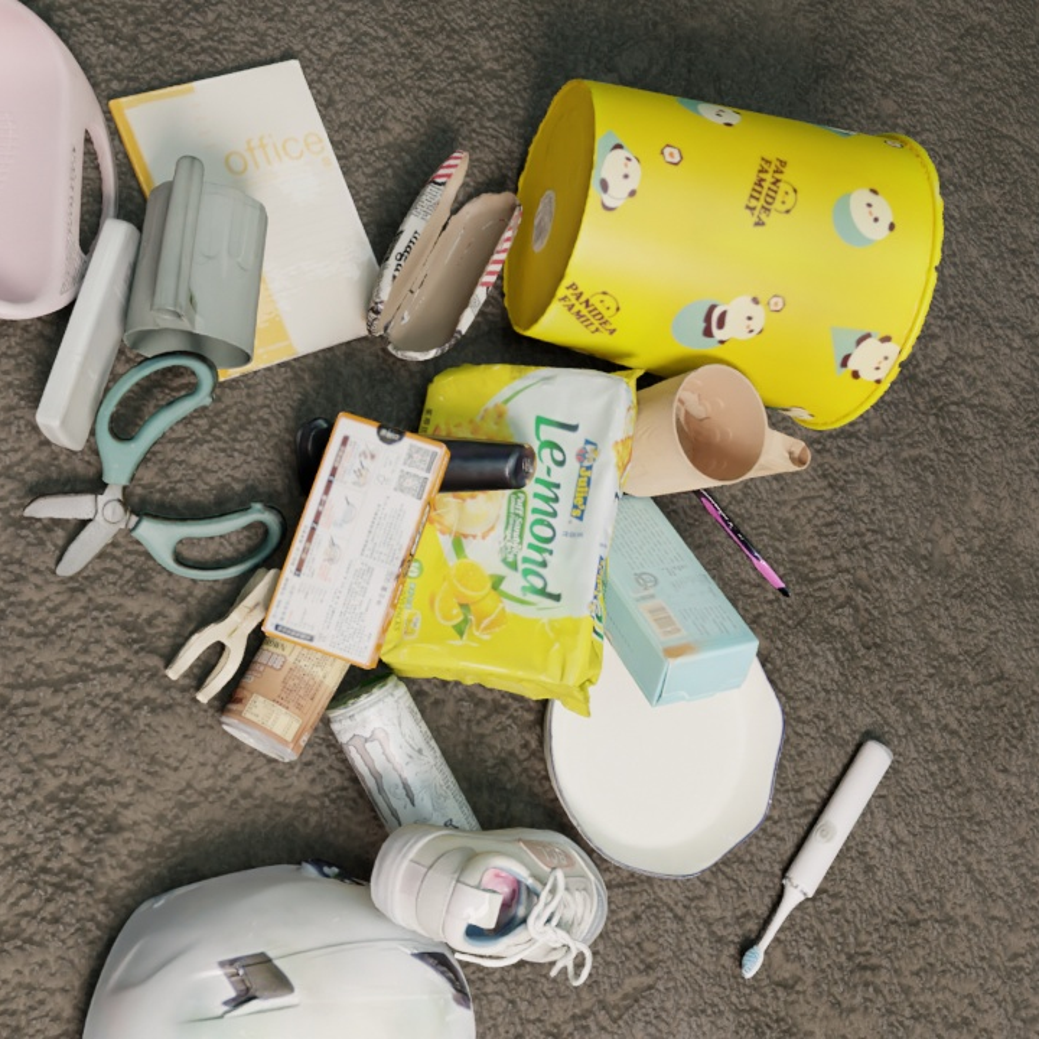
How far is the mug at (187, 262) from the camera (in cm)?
85.3
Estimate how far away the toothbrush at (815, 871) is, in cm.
106.1
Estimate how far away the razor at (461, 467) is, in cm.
90.6
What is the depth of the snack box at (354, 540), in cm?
85.6
